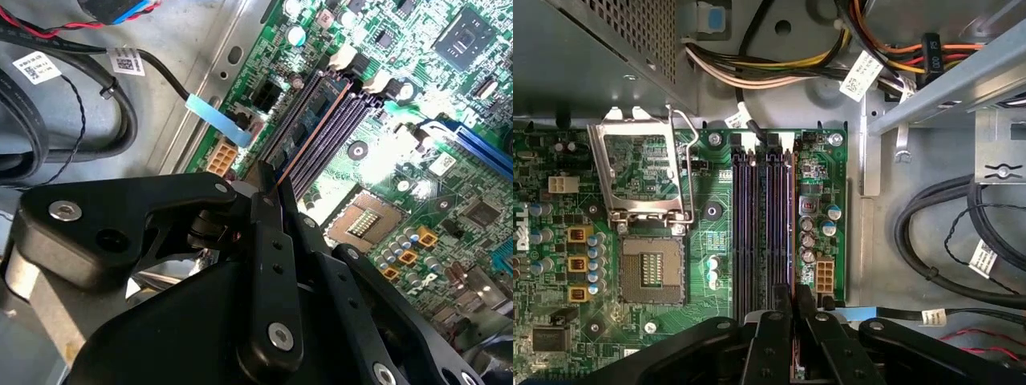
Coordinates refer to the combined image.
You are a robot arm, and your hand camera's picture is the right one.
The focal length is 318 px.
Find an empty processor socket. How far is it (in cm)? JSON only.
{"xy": [650, 269], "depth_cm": 19.5}
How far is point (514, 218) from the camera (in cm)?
19.9
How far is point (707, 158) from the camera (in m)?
0.192
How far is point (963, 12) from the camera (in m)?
0.145
